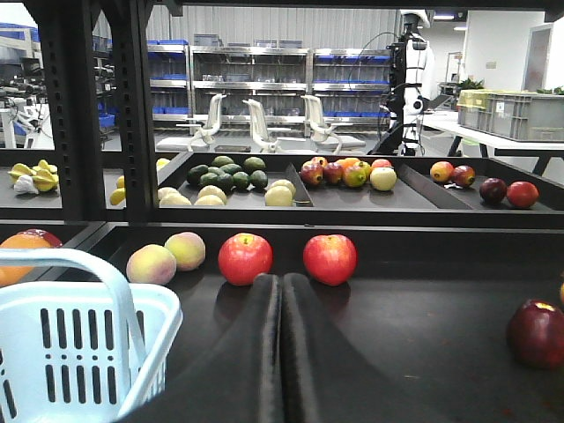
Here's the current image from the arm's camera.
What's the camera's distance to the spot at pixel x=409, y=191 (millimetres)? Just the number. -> 1432
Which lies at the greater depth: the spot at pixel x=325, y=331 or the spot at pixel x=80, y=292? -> spot at pixel x=80, y=292
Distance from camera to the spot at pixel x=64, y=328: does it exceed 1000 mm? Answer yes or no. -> No
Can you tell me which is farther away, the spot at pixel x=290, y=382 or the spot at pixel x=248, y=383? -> spot at pixel x=290, y=382
